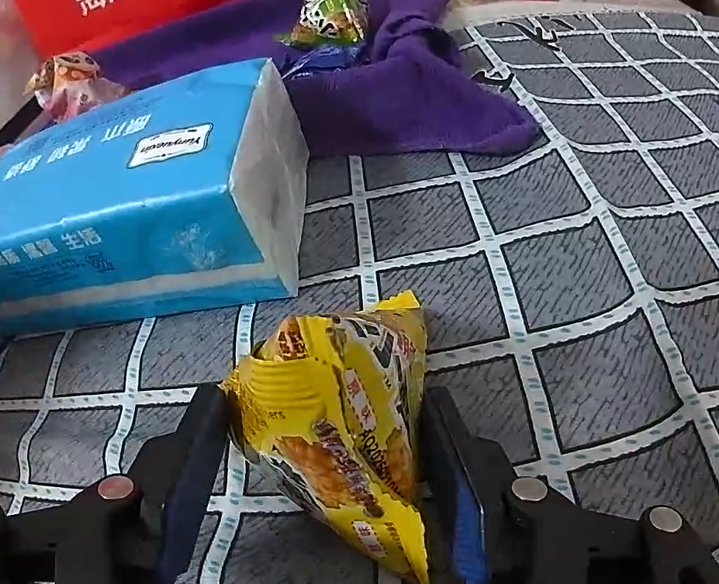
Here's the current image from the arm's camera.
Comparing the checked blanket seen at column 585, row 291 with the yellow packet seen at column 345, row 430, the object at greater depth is the checked blanket.
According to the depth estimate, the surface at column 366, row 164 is 20 cm from the camera.
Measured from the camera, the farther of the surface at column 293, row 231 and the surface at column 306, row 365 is the surface at column 293, row 231.
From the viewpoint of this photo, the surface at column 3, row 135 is 30 cm away.
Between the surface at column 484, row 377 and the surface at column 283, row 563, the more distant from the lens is the surface at column 484, row 377.
